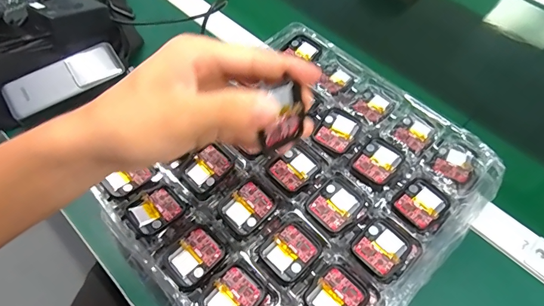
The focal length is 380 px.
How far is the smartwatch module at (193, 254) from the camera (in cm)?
29.5
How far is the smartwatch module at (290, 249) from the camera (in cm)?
29.4
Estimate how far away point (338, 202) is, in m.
0.312
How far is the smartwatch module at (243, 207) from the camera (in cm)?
31.1
